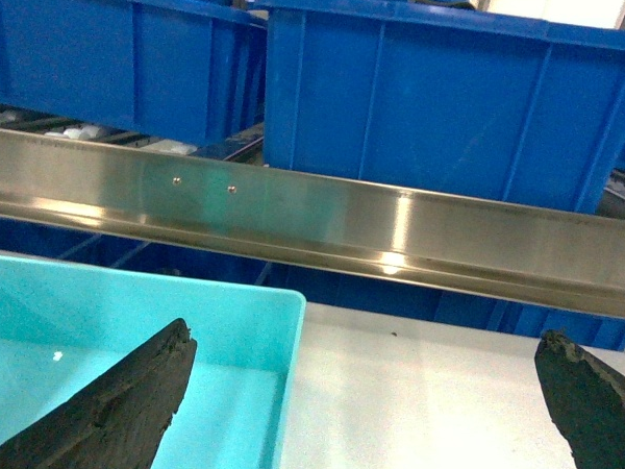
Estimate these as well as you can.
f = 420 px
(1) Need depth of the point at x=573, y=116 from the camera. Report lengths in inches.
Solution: 14.1 in
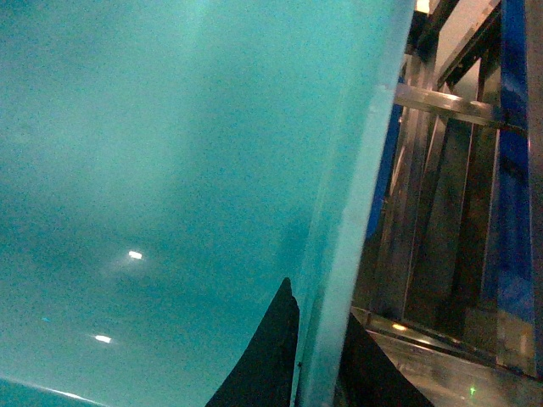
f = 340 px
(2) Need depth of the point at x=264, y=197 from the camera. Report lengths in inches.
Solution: 6.4 in
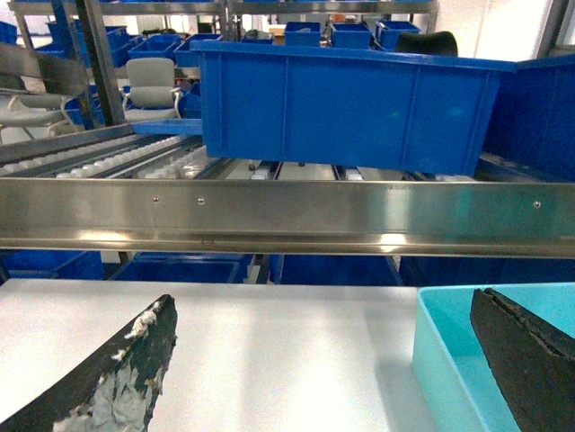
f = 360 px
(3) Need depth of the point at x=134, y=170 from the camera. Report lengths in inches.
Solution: 29.2 in
